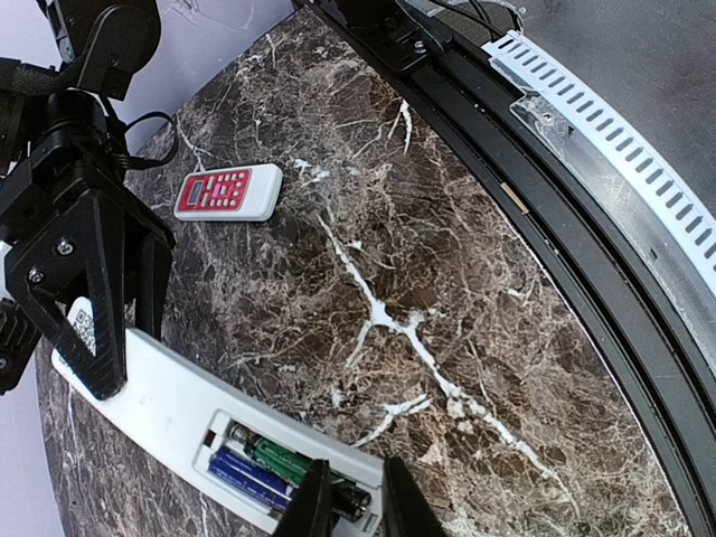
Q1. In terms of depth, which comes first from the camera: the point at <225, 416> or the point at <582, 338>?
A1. point at <225, 416>

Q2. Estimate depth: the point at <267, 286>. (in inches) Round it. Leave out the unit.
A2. 13

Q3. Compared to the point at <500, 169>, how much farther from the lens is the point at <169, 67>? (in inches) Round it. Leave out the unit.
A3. 9

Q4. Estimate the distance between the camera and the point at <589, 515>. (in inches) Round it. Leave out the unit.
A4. 7

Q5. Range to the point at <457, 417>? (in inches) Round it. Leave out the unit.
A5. 9

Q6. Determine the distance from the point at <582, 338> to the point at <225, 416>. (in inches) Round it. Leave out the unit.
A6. 8

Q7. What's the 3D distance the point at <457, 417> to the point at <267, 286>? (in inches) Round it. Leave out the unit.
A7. 7

